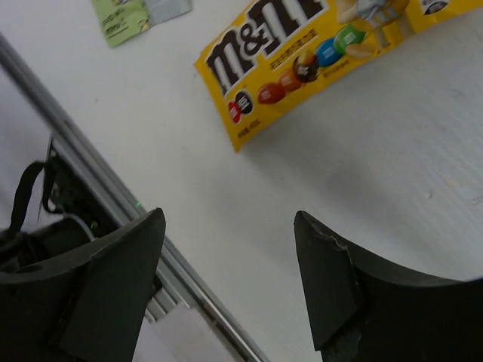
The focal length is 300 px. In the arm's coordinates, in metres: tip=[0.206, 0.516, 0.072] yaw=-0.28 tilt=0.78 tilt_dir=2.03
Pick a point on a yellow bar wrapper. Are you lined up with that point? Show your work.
Yellow bar wrapper: at (285, 49)
Where the gripper would land if lowered straight down: (277, 188)
Offset right in the picture ≈ 0.013 m
Offset up in the picture ≈ 0.080 m
Picture right, in the arm's axes = (cos(yaw), sin(yaw)) = (cos(-0.28), sin(-0.28)) = (0.961, -0.276)
Picture up, in the arm's axes = (-sin(yaw), cos(yaw)) = (0.276, 0.961)
Move = offset right * picture right + offset up * picture up = 0.013 * (0.961, -0.276) + 0.080 * (0.276, 0.961) = (0.035, 0.073) m
New position = tip + move = (0.206, 0.516) + (0.035, 0.073) = (0.241, 0.589) m
Distance to move = sqrt(0.035^2 + 0.073^2) = 0.081 m
Lined up (within 0.02 m)? 0.081 >= 0.02, so no
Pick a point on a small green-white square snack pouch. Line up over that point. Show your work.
Small green-white square snack pouch: at (123, 18)
Where the gripper would land if lowered straight down: (277, 188)
Offset right in the picture ≈ -0.120 m
Offset up in the picture ≈ 0.106 m
Picture right, in the arm's axes = (cos(yaw), sin(yaw)) = (cos(-0.28), sin(-0.28)) = (0.961, -0.276)
Picture up, in the arm's axes = (-sin(yaw), cos(yaw)) = (0.276, 0.961)
Move = offset right * picture right + offset up * picture up = -0.120 * (0.961, -0.276) + 0.106 * (0.276, 0.961) = (-0.086, 0.135) m
New position = tip + move = (0.206, 0.516) + (-0.086, 0.135) = (0.120, 0.651) m
Distance to move = sqrt((-0.086)^2 + 0.135^2) = 0.160 m
Lined up before the move (within 0.02 m)? 0.160 >= 0.02, so no
